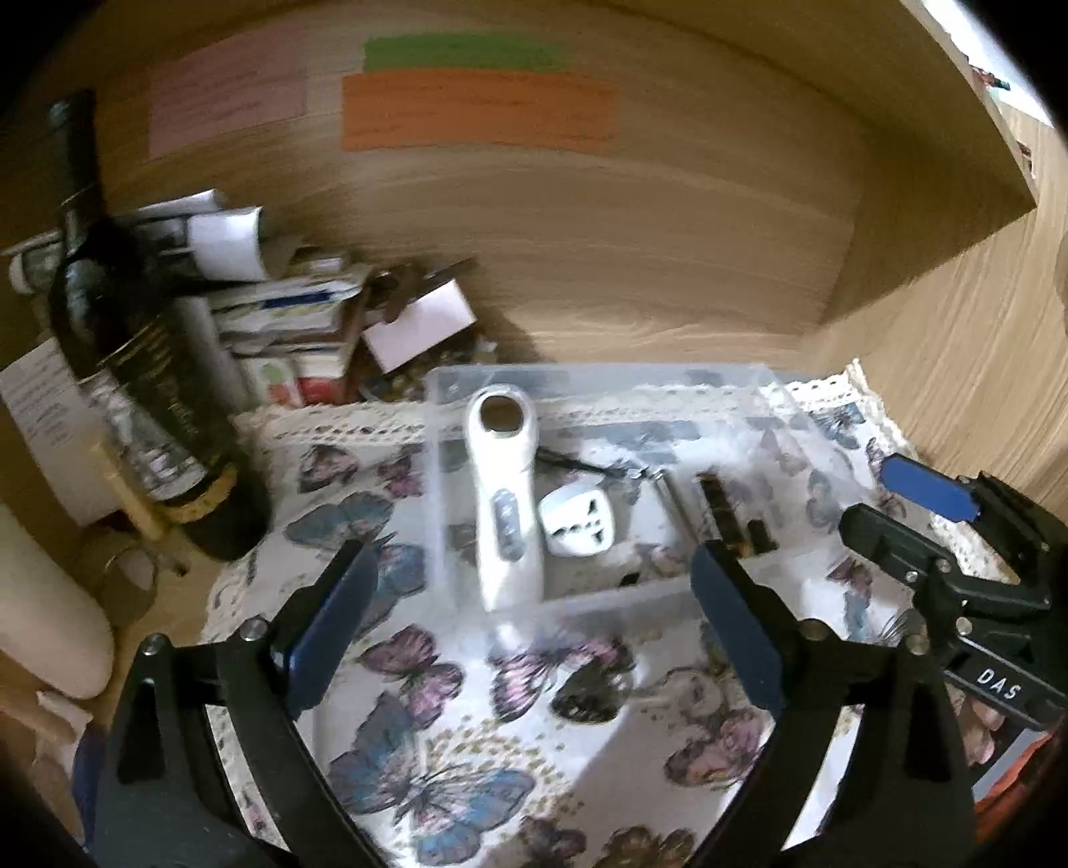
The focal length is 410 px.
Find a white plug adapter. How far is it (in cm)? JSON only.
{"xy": [576, 523], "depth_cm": 22.0}
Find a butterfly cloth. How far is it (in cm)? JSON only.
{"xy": [468, 734], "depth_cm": 15.8}
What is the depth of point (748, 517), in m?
0.27
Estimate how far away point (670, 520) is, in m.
0.27
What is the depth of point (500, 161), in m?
0.26
